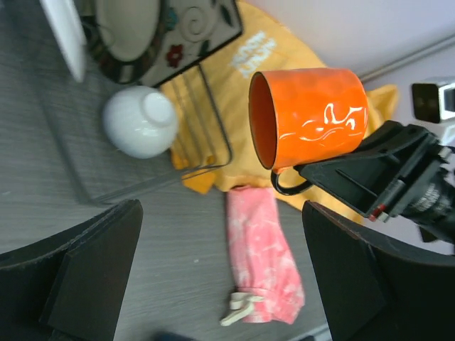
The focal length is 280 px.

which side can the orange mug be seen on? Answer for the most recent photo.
Right.
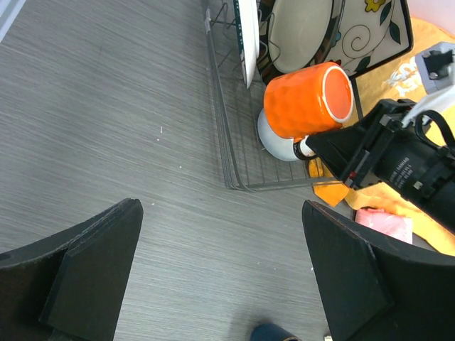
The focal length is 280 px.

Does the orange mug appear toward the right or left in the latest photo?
Right.
